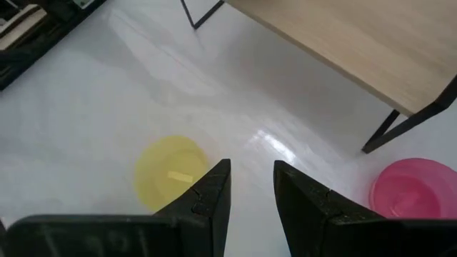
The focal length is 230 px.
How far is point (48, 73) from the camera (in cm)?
52.2
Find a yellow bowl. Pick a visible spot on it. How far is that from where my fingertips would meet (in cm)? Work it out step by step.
Where the fingertips would meet: pixel (254, 170), depth ≈ 10.9 cm
Yellow bowl: pixel (172, 163), depth ≈ 40.3 cm
Forward = object depth − fingertip depth = 40.3 − 10.9 = 29.4 cm
Right of the fingertips ≈ -11.4 cm
Down from the fingertips ≈ 3.9 cm
Straight-line distance = √(forward² + right² + down²) = √(29.4² + (-11.4)² + 3.9²) = 31.8 cm
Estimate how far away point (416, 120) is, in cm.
22.9
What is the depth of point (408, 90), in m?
0.234
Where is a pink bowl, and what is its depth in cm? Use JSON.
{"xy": [413, 192], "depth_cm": 32.9}
